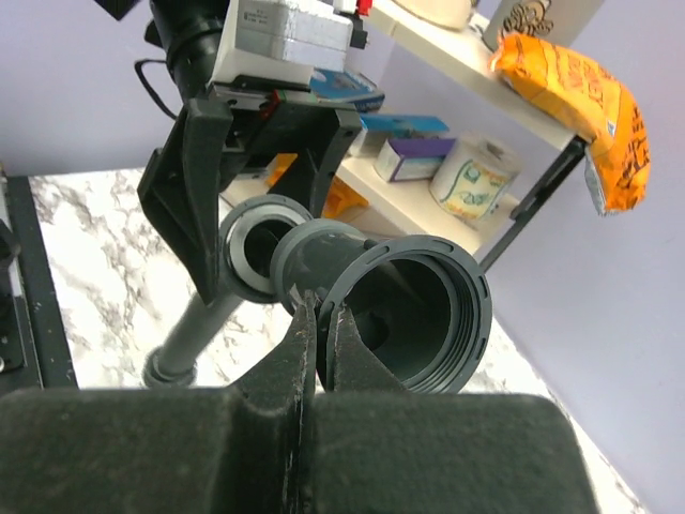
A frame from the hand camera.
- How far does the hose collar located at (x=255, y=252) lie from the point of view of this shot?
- I'd estimate 26.9 centimeters.
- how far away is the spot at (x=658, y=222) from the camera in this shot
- It's 60.3 centimeters away.
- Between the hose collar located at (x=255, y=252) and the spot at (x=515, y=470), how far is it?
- Roughly 24.9 centimeters in a straight line.
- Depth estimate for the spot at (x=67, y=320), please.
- 56.8 centimeters.
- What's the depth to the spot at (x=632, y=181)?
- The spot at (x=632, y=181) sits about 45.9 centimeters away.
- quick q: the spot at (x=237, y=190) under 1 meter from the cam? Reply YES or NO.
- YES.
